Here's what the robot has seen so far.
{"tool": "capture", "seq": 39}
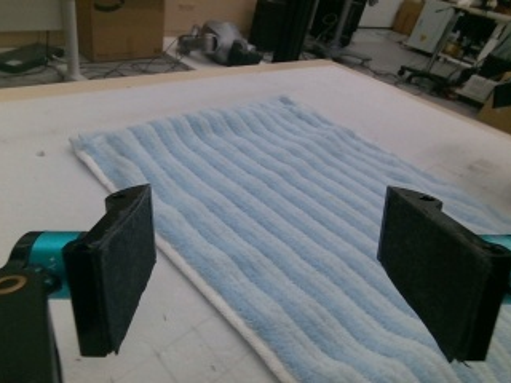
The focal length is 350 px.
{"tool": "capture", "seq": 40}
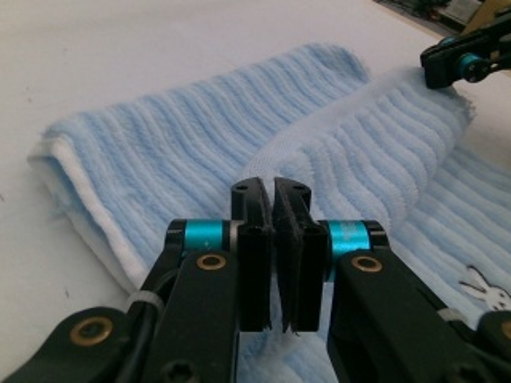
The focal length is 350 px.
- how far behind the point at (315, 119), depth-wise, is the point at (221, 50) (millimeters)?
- 79 millimetres
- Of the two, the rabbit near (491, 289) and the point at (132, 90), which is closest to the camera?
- The rabbit near (491, 289)
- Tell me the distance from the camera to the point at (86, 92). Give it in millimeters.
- 208 millimetres
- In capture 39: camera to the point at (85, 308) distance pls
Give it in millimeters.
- 68 millimetres
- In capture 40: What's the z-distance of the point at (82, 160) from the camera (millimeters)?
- 152 millimetres
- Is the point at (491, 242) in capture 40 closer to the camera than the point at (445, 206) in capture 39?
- Yep
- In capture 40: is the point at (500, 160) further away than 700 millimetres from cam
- Nope
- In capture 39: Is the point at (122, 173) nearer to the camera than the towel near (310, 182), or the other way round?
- The point at (122, 173)
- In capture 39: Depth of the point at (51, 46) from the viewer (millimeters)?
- 2009 millimetres
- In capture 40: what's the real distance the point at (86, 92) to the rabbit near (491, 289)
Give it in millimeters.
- 255 millimetres
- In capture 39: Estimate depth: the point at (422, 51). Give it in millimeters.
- 3916 millimetres
